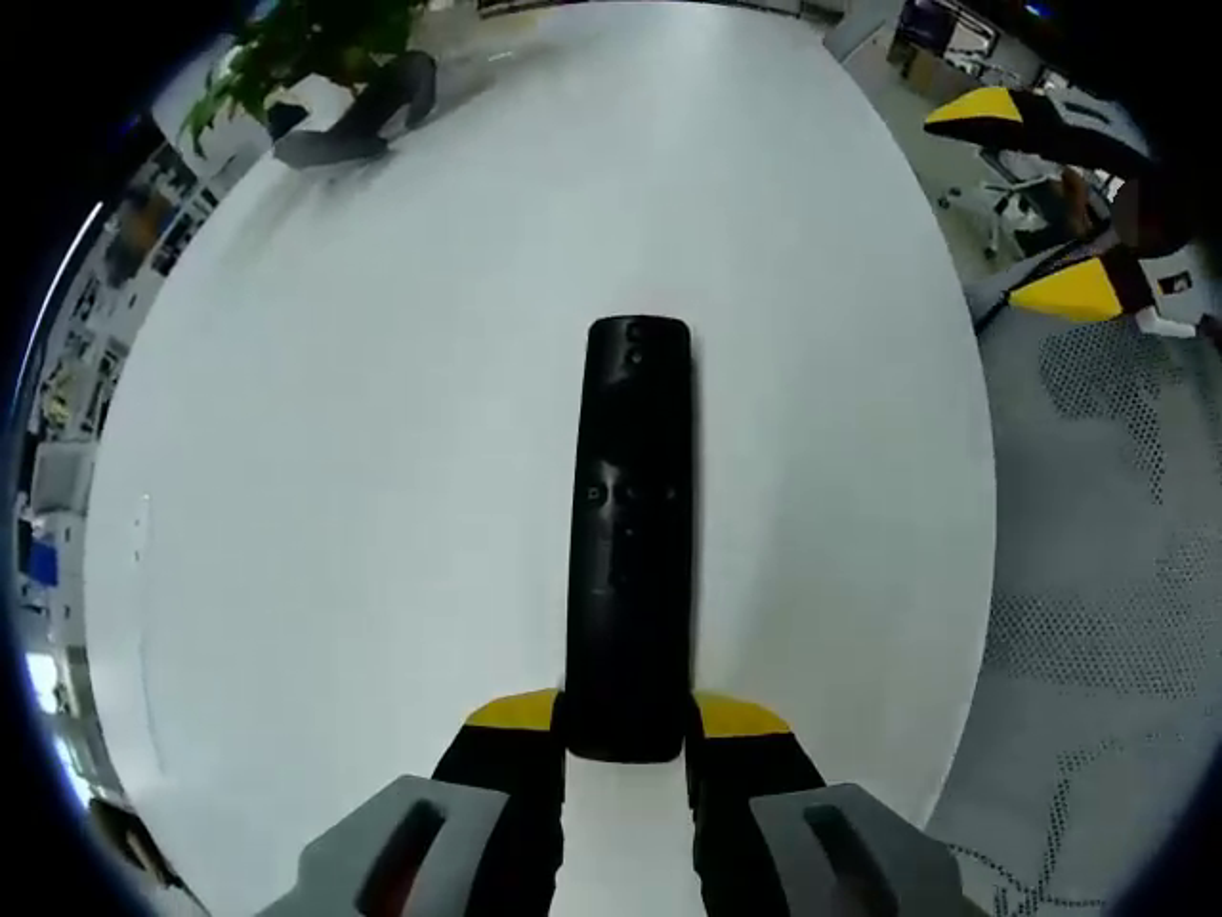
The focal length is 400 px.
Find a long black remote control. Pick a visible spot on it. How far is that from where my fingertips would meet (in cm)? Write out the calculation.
Where the fingertips would meet: at (624, 646), depth ≈ 12.4 cm
Long black remote control: at (625, 702), depth ≈ 10.1 cm
Ahead = object depth - fingertip depth = 10.1 - 12.4 = -2.3 cm
Right of the fingertips ≈ 0.1 cm
Down from the fingertips ≈ 0.8 cm
Straight-line distance = sqrt(ahead^2 + right^2 + down^2) = sqrt((-2.3)^2 + 0.1^2 + 0.8^2) = 2.4 cm
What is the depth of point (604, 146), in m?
0.184
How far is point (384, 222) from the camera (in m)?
0.180
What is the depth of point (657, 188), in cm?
17.1
